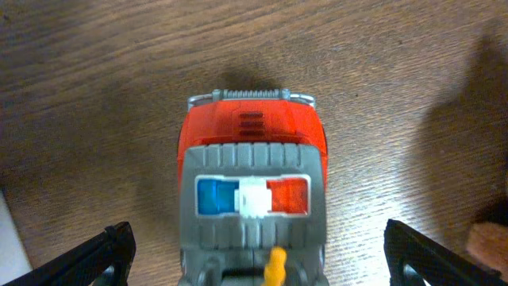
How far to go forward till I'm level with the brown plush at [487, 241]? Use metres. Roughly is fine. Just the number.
0.03
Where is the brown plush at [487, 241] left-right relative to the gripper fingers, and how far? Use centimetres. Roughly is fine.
right 12
